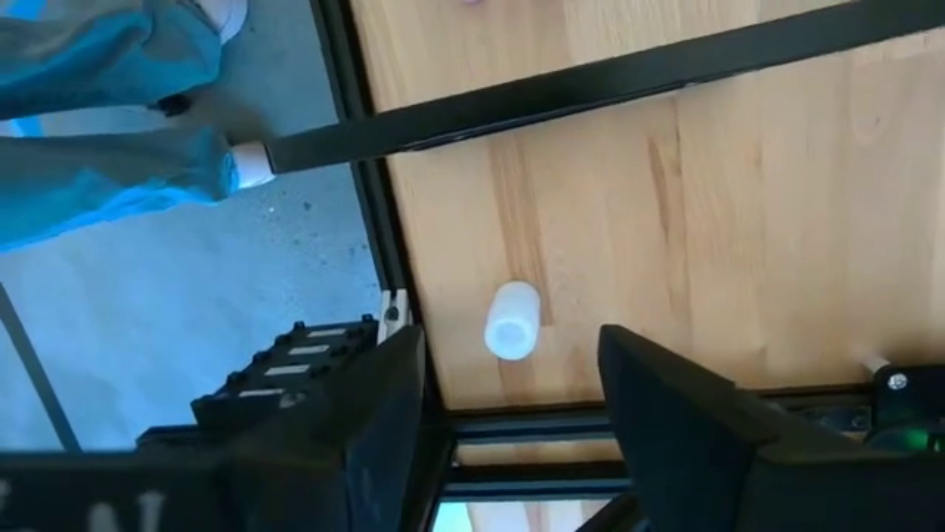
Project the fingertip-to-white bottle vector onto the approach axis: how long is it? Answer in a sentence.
The forward distance from the fingertips along the gripper's axis to the white bottle is 16.6 centimetres.

